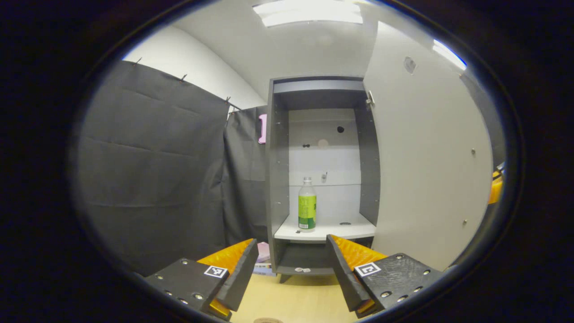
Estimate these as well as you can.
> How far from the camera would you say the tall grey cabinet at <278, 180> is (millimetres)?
535 mm
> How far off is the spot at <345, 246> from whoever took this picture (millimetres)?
102 mm
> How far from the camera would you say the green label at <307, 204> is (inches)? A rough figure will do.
19 in
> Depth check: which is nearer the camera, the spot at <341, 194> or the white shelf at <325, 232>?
the white shelf at <325, 232>
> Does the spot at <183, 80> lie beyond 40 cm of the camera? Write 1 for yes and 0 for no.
1
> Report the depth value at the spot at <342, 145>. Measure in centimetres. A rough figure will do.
70 cm
